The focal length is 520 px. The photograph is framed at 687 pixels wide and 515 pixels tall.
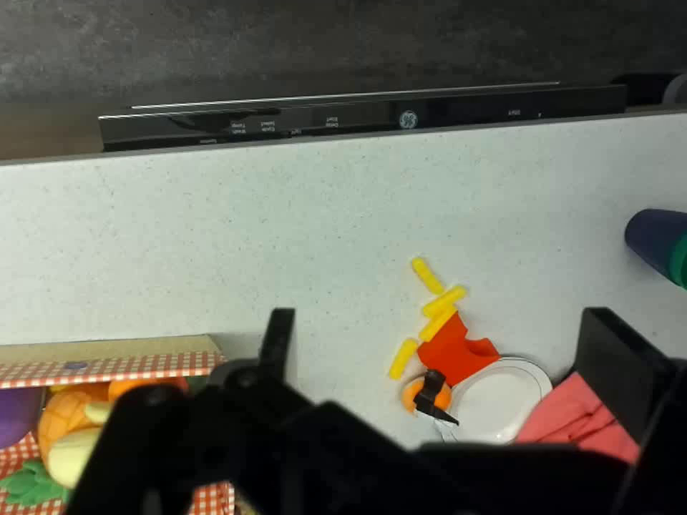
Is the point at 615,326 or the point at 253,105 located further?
the point at 253,105

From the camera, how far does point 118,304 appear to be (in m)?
0.530

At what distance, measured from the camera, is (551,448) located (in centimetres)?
9.7

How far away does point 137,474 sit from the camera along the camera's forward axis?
0.086 m

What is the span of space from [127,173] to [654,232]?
22.24 inches

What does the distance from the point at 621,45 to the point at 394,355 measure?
1410mm

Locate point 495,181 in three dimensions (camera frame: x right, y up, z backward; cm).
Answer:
(16.5, 8.3, -57.6)

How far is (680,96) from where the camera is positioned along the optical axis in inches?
53.95

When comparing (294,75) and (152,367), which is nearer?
(152,367)

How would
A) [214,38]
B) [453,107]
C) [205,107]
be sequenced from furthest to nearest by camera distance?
[214,38] > [453,107] > [205,107]

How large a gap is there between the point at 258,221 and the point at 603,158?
39.1 centimetres

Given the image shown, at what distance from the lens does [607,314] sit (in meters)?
0.147

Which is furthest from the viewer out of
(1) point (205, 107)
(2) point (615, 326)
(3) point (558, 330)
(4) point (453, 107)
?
(3) point (558, 330)

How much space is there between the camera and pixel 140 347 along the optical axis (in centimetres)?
53.4

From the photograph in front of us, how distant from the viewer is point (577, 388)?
2.264 ft

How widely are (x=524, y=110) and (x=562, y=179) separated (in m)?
0.093

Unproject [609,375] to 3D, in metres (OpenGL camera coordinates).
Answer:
(0.071, -0.032, -0.141)

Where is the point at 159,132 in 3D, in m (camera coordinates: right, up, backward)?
(-0.181, 0.123, -0.513)

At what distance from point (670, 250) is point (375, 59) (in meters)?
1.008

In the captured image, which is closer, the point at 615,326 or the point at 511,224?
the point at 615,326

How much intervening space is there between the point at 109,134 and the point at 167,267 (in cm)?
14.1

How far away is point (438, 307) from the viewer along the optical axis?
62.4 centimetres

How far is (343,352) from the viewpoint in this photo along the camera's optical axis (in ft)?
2.038
